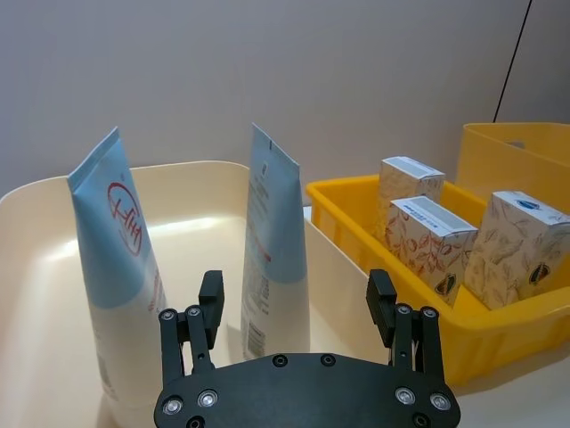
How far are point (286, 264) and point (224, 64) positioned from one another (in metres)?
0.30

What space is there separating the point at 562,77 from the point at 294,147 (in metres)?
0.50

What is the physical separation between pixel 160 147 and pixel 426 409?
38.3 cm

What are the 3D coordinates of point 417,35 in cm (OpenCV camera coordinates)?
(17.8, -24.1, 46.3)

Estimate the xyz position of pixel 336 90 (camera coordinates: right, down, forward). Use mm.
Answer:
(68, -163, 456)

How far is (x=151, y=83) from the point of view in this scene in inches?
14.74

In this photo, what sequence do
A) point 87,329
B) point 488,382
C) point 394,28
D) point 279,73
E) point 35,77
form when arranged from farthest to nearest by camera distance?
point 394,28
point 279,73
point 35,77
point 87,329
point 488,382

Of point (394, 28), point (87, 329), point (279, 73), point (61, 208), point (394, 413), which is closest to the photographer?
point (394, 413)

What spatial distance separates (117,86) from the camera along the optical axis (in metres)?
0.36

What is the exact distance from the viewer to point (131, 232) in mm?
177

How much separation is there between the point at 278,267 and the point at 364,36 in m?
0.38

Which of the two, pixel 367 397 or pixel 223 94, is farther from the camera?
pixel 223 94

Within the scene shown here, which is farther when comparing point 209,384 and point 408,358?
point 408,358

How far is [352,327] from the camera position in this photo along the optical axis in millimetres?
262

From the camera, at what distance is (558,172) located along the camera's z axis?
0.37 m

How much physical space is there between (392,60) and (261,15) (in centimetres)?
19.0

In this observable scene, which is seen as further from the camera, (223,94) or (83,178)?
(223,94)

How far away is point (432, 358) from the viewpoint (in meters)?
0.14

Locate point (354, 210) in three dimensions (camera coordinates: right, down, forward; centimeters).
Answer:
(8.7, -0.6, 43.5)

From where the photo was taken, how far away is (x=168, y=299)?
32.6 cm

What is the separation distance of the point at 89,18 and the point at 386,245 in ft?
1.15

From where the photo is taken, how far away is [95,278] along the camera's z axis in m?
0.15

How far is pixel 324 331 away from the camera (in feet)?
0.96
